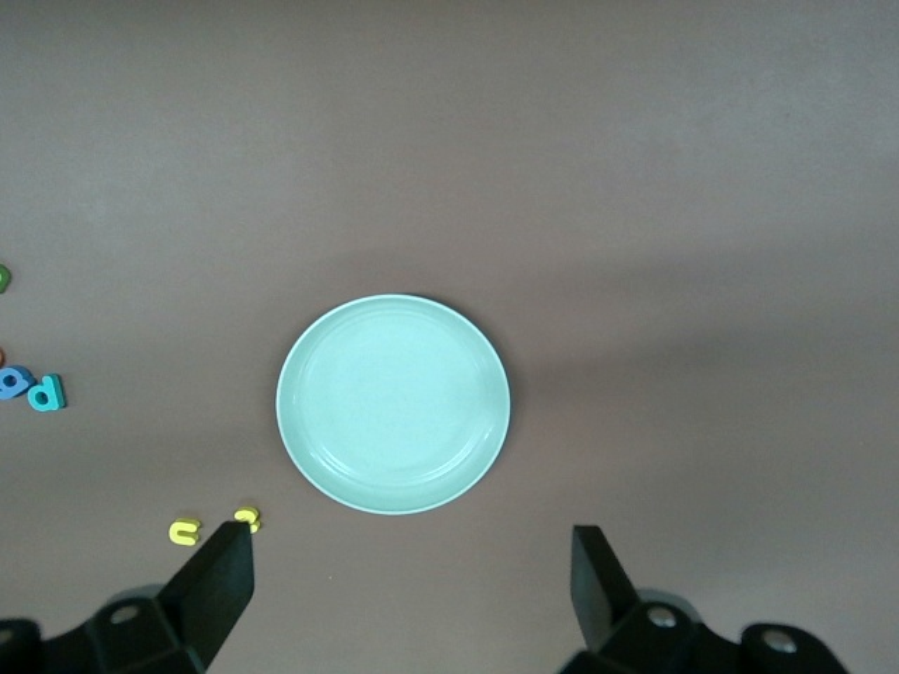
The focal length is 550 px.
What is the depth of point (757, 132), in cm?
44.7
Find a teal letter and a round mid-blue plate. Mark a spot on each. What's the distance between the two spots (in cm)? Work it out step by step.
Teal letter: at (45, 396), depth ~ 47.4 cm
Round mid-blue plate: at (395, 406), depth ~ 48.4 cm
Offset across the image ~ 30.8 cm
Depth offset = 48.4 - 47.4 = 1.0 cm
Straight-line distance = sqrt(offset across the image**2 + depth offset**2) = sqrt(30.8**2 + 1.0**2) = 30.8 cm
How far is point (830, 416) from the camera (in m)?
0.506
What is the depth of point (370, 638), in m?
0.545
